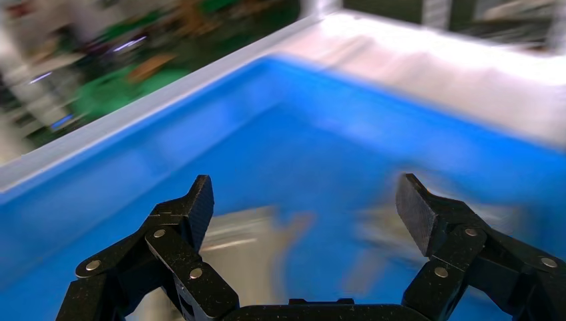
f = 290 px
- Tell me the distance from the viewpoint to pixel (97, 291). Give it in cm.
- Depth: 8.3 cm.
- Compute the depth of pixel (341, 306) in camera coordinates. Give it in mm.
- Roughly 72 mm from the viewpoint.
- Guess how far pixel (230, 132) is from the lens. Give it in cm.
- About 42.8 cm.
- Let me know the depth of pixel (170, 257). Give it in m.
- I'd estimate 0.094 m.
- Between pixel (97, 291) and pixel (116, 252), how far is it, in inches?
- Around 0.7 in, point to point.
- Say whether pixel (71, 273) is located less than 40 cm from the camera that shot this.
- yes
